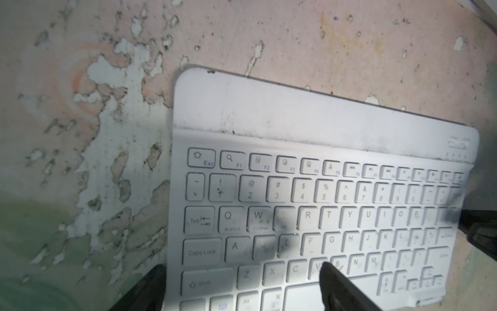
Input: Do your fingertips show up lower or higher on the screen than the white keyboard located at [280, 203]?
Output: lower
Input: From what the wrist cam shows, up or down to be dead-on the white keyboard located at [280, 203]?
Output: up
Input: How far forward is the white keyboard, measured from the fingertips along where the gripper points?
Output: 2.4 cm
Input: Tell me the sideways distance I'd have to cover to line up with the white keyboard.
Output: right 2.2 cm
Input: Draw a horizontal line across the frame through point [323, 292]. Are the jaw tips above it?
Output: yes
